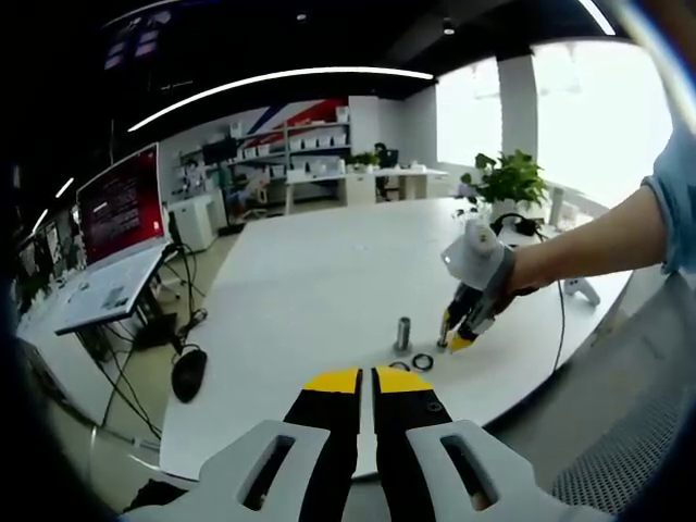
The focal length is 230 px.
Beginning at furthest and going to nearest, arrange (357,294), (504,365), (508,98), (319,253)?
(508,98) > (319,253) > (357,294) > (504,365)

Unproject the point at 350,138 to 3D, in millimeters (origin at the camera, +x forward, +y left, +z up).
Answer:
(5191, 310, 3199)

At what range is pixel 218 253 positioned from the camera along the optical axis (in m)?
2.923

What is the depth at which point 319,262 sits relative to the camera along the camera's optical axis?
0.660 m

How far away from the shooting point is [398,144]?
17.891 feet

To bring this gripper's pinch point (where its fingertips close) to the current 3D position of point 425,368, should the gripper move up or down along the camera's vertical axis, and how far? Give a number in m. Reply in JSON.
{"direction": "down", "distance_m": 0.108}

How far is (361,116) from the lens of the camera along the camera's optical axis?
5.027 meters

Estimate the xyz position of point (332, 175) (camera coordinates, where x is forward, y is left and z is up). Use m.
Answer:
(3.081, 0.437, 1.274)

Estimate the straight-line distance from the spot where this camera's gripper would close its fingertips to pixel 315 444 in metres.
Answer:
0.076

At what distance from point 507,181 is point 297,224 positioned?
967 mm

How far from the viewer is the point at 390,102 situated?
16.227ft

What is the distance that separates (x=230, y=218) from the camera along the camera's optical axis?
3.845 m

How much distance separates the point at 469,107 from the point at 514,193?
327.8 cm

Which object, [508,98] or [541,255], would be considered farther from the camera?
[508,98]

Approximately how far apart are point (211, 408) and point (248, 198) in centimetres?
476.8

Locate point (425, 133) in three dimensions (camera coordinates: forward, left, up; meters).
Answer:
(4.337, -1.380, 2.906)

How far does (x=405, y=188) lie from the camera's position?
387.4cm

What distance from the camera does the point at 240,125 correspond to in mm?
4478

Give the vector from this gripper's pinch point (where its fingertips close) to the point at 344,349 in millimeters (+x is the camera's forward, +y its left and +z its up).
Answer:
(244, 29, -91)

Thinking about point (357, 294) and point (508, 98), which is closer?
point (357, 294)

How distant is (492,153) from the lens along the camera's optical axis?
8.842 ft

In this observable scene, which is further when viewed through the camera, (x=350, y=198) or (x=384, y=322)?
(x=350, y=198)

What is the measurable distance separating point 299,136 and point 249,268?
5536 mm

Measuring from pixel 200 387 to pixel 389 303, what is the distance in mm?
406

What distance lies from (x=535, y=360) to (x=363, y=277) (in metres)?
0.432

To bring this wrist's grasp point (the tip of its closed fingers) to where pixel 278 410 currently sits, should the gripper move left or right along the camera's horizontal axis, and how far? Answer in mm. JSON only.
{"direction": "left", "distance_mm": 116}

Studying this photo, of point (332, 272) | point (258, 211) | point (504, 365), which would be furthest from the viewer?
point (258, 211)
